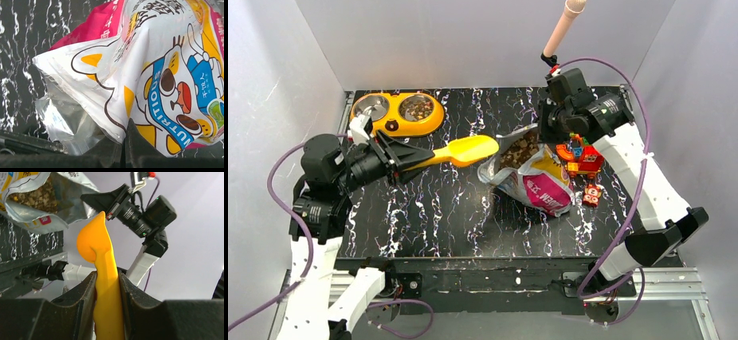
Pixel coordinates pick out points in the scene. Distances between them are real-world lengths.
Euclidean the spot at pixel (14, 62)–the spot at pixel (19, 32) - 8 cm.
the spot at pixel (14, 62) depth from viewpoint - 54 cm.
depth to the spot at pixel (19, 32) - 51 cm.
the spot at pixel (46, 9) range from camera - 48 cm.
